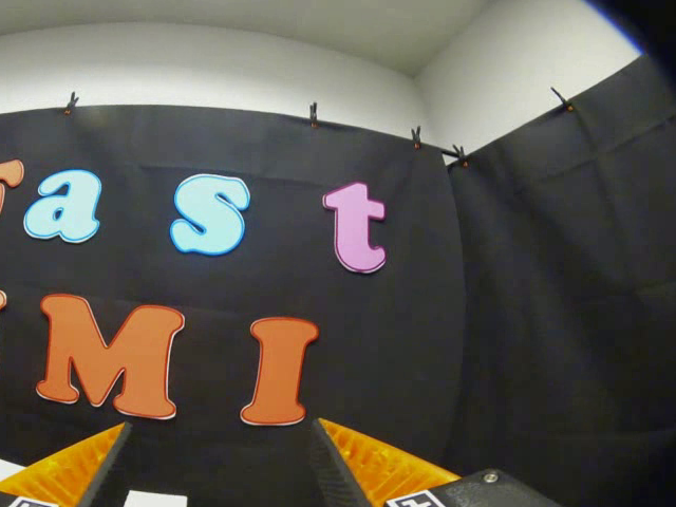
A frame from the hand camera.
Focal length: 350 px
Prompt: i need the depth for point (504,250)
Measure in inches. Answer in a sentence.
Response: The camera is separated from point (504,250) by 37 in.

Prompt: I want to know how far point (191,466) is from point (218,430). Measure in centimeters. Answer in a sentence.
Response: A string stretched from point (191,466) to point (218,430) would measure 12 cm.

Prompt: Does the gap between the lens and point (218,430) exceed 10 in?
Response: yes

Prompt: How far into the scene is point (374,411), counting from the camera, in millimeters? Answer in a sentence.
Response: The camera is separated from point (374,411) by 767 mm.

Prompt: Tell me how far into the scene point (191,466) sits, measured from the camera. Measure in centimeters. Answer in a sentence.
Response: Point (191,466) lies at roughly 58 cm from the camera.

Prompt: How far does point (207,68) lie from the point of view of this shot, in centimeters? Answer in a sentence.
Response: Seen from the camera, point (207,68) lies at a depth of 167 cm.

